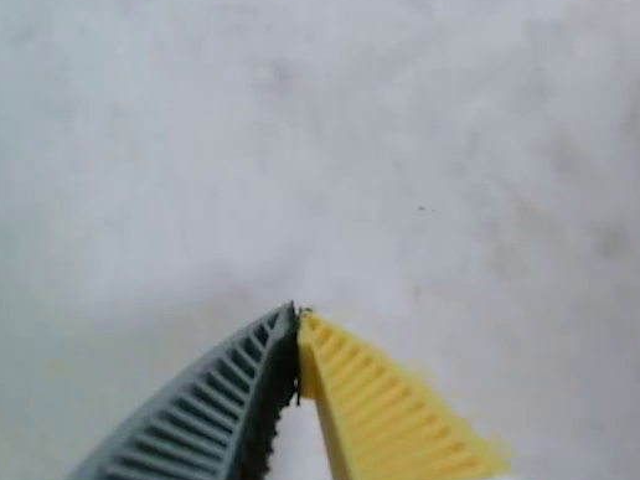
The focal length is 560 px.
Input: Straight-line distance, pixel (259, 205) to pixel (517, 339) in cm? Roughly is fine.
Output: 7 cm
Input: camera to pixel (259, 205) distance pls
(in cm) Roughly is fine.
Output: 15 cm
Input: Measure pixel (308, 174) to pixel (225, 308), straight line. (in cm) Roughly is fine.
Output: 4 cm
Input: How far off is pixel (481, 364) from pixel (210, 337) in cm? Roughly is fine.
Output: 7 cm
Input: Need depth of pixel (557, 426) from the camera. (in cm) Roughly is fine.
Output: 13 cm
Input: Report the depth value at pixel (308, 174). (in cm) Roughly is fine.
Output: 15 cm
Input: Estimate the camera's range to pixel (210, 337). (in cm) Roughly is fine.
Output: 14 cm
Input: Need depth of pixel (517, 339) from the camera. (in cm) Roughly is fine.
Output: 14 cm
